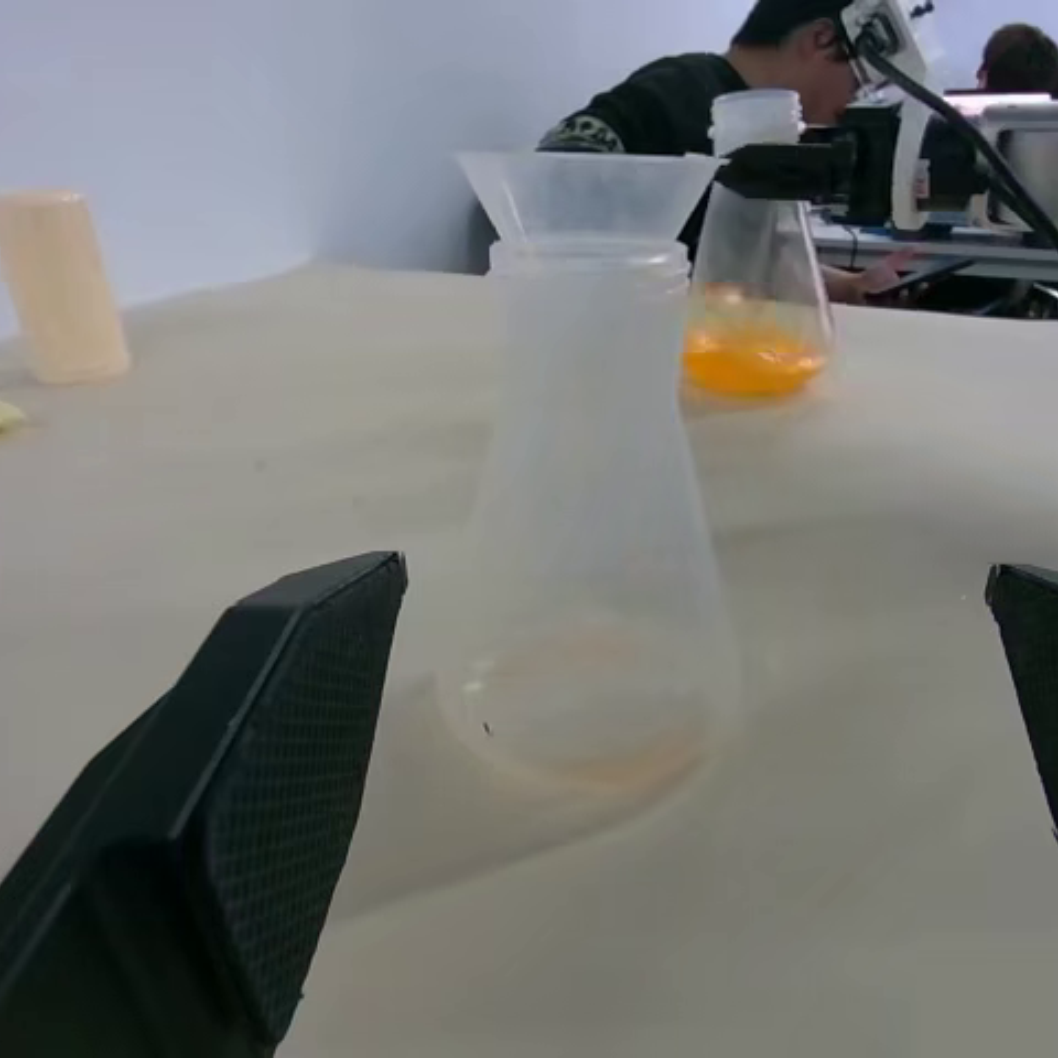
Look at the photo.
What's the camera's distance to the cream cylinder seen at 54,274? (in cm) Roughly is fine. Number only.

47

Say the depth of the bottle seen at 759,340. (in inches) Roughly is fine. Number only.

17

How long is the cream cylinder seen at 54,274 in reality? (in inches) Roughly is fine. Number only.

4

